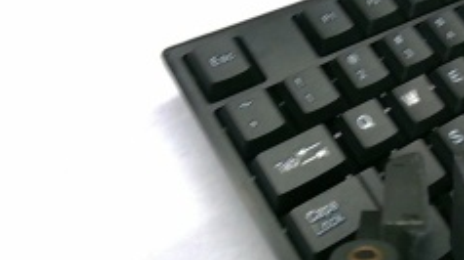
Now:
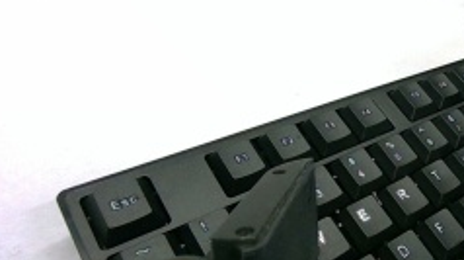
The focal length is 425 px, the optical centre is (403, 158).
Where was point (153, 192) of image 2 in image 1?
[248, 51]
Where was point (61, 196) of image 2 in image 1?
[164, 54]
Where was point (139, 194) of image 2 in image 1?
[235, 52]
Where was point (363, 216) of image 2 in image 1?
[454, 77]
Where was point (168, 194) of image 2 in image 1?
[263, 53]
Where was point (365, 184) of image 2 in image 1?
[456, 45]
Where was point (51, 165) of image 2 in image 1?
[148, 32]
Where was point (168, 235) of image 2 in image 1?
[268, 91]
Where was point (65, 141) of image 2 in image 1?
[156, 9]
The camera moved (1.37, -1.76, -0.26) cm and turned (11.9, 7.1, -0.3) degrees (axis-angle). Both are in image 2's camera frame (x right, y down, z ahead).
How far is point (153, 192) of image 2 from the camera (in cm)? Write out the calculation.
Match in image 1: (248, 51)
Lens distortion: small
With the camera's turn undone = (248, 51) rotated by (-11.9, -7.1, 0.3) degrees = (191, 137)
Parallax in y = 137 - 192 = -55 px
Pixels from centre = 137 - 158 = -21 px
Depth = (focal length · move down - pixels from centre · move ahead) / parallax = (425 · (-1.76) - (-21) · (-0.26)) / (-55) = (-748 - 5.46) / (-55) = -753.46 / (-55) = 13.7 cm
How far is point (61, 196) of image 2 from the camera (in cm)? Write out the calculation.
Match in image 1: (164, 54)
Lens distortion: small
With the camera's turn undone = (164, 54) rotated by (-11.9, -7.1, 0.3) degrees = (98, 138)
Parallax in y = 138 - 196 = -58 px
Pixels from centre = 138 - 158 = -20 px
Depth = (focal length · move down - pixels from centre · move ahead) / parallax = (425 · (-1.76) - (-20) · (-0.26)) / (-58) = (-748 - 5.2) / (-58) = -753.2 / (-58) = 13.0 cm
